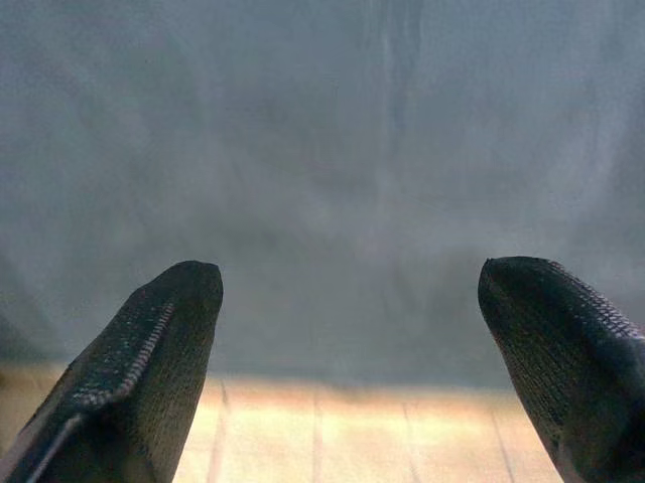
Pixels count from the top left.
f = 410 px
**Question:** Relative to the camera, is pixel 209,461 farther off than pixel 403,30? Answer in JSON.
**Answer:** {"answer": true}

**Question:** Tell me the distance from the camera to pixel 164,404. (in centimeters) Answer in JSON.
**Answer:** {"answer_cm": 6.8}

**Question:** How far back from the lens is pixel 560,32? (in centimeters) Answer in JSON.
**Answer:** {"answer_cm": 35.4}

**Question:** Estimate the camera's range to pixel 619,73. (in centimeters) Answer in JSON.
**Answer:** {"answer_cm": 37.9}

